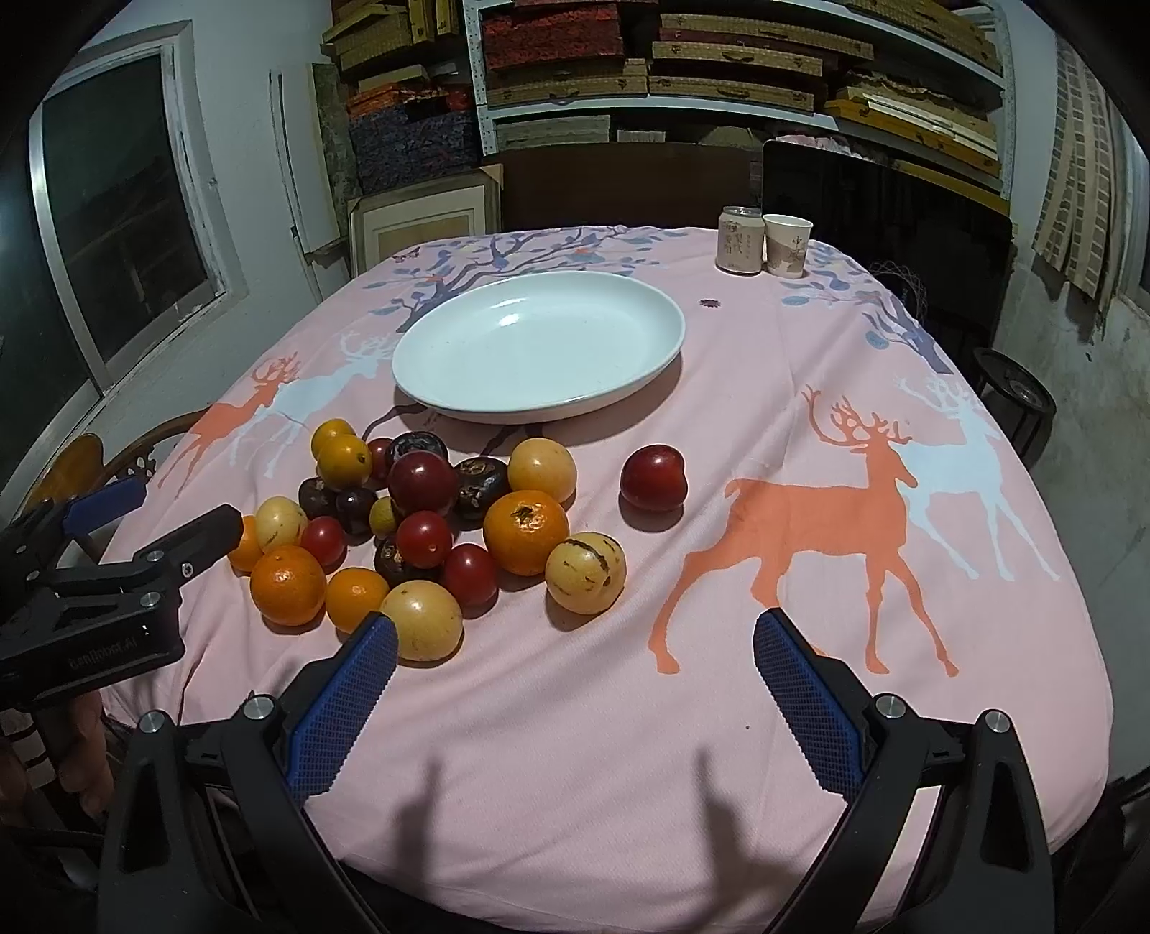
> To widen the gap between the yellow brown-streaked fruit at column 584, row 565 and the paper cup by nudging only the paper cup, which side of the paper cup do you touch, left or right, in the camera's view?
left
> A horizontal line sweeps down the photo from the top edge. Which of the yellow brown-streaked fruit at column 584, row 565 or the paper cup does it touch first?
the paper cup
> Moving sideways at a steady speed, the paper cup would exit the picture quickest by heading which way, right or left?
right
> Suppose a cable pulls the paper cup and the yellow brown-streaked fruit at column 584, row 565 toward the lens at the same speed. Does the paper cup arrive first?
no
